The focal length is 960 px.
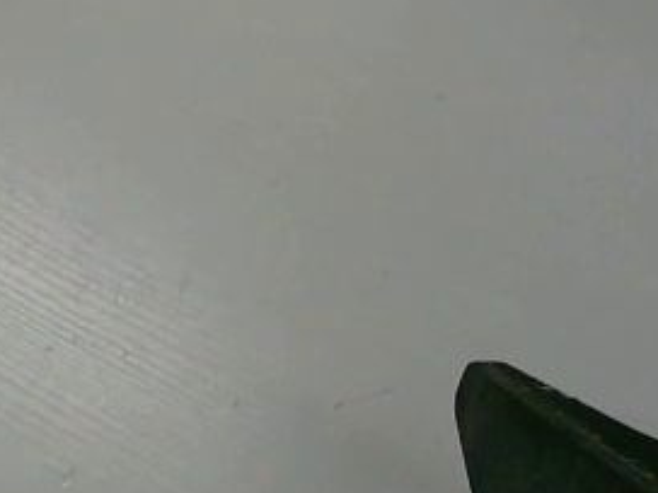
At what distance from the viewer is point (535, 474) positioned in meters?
0.122

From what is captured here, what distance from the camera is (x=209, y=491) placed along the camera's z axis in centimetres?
32.0

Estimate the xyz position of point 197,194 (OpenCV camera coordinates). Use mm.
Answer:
(-51, -20, 369)

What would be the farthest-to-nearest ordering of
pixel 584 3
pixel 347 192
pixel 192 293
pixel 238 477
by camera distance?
pixel 584 3
pixel 347 192
pixel 192 293
pixel 238 477

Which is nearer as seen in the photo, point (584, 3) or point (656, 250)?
point (656, 250)

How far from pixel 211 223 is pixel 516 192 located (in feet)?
0.400

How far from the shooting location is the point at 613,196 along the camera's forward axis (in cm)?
40.0

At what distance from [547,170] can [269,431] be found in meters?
0.158

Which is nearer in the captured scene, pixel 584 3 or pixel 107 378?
pixel 107 378

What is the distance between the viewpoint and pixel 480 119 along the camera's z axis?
40.6cm

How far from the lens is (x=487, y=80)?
416mm

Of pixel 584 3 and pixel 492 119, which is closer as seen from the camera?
pixel 492 119

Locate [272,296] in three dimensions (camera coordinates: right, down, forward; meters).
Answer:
(-0.022, 0.018, 0.356)

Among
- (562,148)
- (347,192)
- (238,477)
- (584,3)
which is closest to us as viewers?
(238,477)

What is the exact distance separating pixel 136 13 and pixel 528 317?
0.664 ft

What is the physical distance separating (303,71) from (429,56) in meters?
0.055

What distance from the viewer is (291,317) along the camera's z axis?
353mm

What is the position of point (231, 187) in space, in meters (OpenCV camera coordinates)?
(-0.039, -0.023, 0.373)

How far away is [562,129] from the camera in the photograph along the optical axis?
0.410m

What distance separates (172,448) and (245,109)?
0.142m

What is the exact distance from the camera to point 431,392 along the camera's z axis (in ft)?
1.149

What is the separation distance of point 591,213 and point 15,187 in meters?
0.226

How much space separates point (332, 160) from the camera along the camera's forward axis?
1.265 ft
